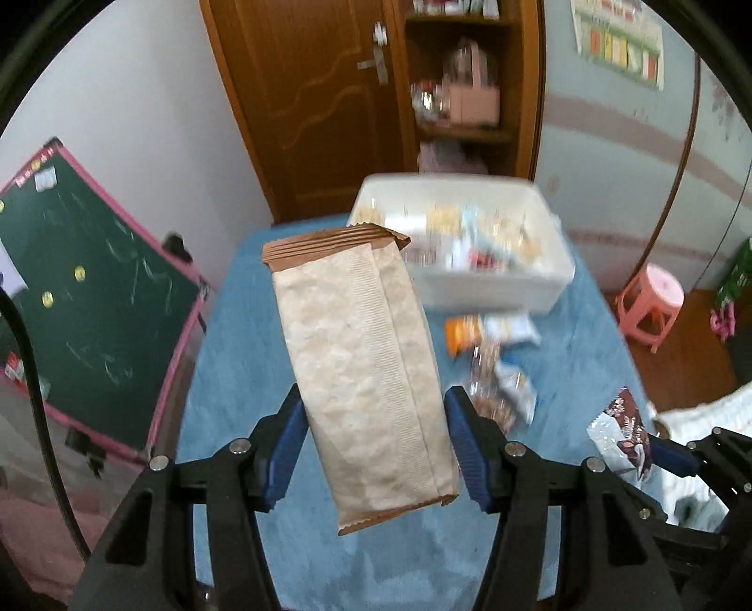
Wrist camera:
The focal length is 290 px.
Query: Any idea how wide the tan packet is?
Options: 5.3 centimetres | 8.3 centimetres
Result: 5.3 centimetres
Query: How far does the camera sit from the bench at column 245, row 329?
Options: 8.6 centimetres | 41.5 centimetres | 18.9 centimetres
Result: 41.5 centimetres
